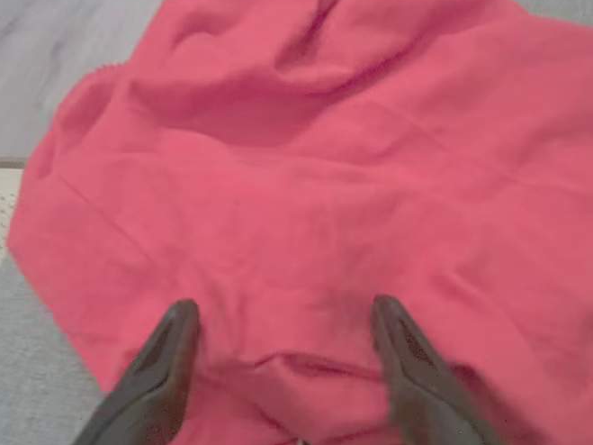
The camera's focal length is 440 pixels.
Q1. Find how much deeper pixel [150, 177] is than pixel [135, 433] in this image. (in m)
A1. ~0.057 metres

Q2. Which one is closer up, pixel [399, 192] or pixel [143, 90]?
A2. Pixel [399, 192]

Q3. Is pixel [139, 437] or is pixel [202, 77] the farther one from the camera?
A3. Pixel [202, 77]

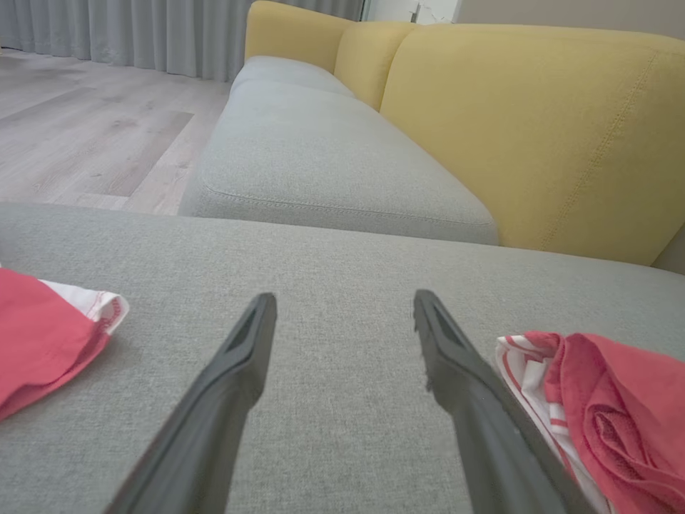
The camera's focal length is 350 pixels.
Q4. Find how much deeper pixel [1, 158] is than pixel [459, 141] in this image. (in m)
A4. ~0.279 metres

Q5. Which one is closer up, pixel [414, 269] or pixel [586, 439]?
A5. Pixel [586, 439]

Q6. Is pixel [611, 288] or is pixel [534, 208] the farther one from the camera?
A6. Pixel [534, 208]

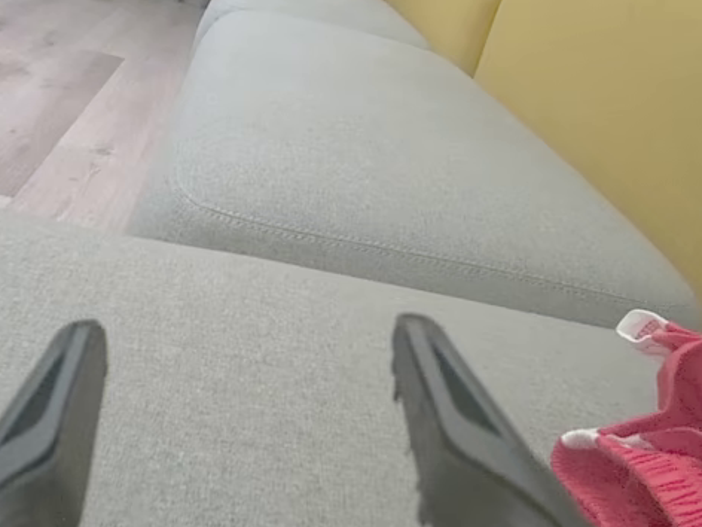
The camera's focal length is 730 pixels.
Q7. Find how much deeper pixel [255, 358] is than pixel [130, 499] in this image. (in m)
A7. ~0.102 metres

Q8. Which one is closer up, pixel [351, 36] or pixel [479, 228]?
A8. Pixel [479, 228]

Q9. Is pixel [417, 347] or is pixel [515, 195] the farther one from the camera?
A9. Pixel [515, 195]

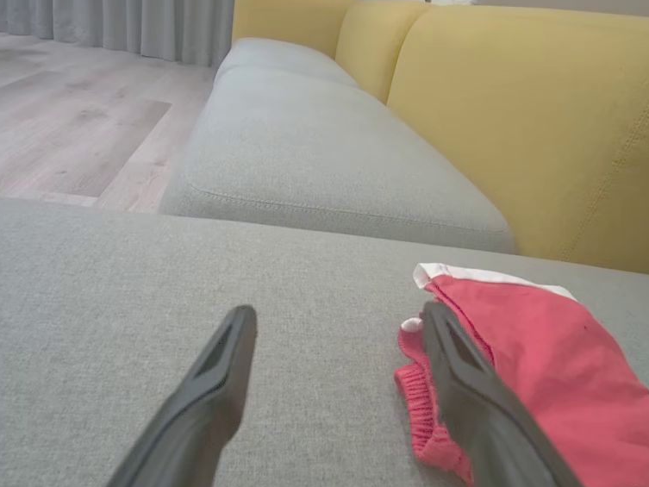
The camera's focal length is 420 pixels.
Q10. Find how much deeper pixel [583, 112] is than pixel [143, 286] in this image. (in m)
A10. ~0.347 metres

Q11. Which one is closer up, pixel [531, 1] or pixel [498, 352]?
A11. Pixel [498, 352]

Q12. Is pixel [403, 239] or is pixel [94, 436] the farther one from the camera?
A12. Pixel [403, 239]

